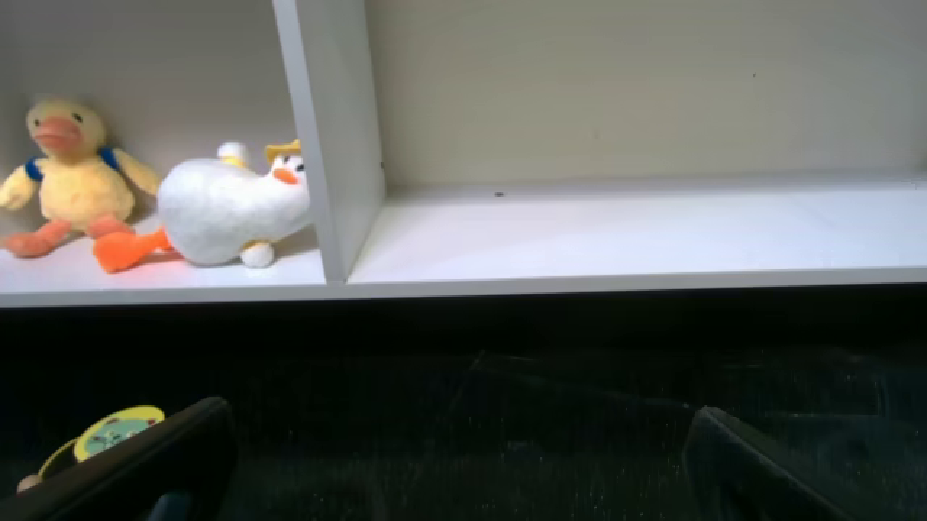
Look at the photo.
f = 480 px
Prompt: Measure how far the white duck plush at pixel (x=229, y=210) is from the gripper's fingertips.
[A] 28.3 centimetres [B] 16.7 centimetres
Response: A

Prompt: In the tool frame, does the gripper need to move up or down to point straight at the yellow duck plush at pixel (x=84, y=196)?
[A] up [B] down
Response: B

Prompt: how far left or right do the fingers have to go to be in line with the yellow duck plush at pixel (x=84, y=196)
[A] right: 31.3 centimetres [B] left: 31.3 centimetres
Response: B

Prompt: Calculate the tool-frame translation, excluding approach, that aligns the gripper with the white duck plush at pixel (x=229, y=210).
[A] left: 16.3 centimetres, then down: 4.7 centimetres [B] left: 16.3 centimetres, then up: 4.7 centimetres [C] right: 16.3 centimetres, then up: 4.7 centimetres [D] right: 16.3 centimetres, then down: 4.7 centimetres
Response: A

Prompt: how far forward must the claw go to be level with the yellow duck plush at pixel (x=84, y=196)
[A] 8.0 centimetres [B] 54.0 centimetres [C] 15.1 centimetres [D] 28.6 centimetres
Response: D

